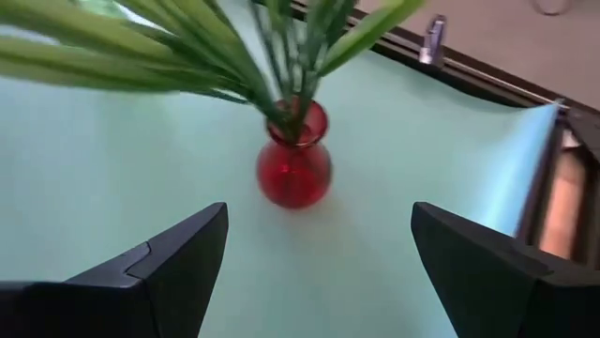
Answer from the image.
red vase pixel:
(x=292, y=169)
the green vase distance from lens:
Not found.
